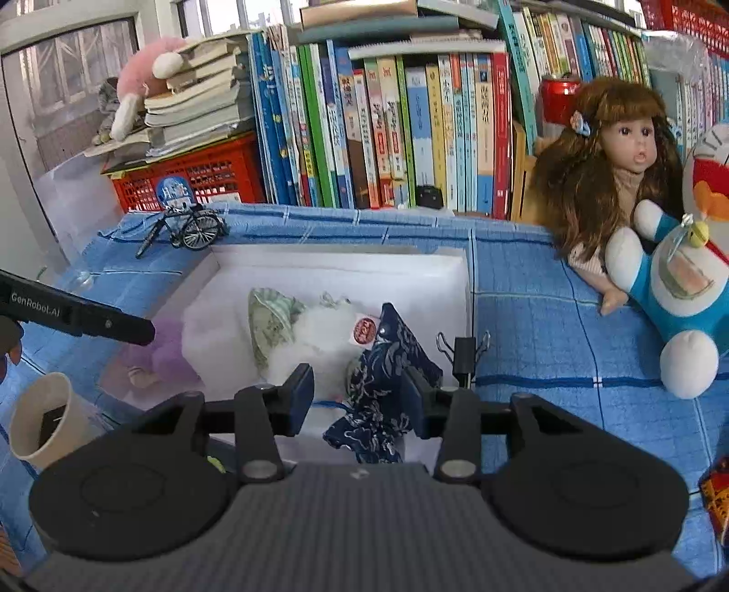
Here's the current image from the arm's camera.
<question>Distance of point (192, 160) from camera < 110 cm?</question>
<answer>Yes</answer>
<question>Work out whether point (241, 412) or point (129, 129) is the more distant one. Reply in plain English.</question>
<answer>Of point (241, 412) and point (129, 129), the one with the larger depth is point (129, 129).</answer>
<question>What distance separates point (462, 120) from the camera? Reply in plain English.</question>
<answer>Measured from the camera, point (462, 120) is 39.8 cm away.</answer>
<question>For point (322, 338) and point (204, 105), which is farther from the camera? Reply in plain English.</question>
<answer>Of point (322, 338) and point (204, 105), the one with the larger depth is point (204, 105).</answer>
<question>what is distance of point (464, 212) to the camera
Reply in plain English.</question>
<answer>Point (464, 212) appears at a camera distance of 48.0 cm.</answer>
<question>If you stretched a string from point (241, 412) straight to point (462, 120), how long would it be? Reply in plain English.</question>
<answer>Point (241, 412) and point (462, 120) are 44.2 cm apart.</answer>
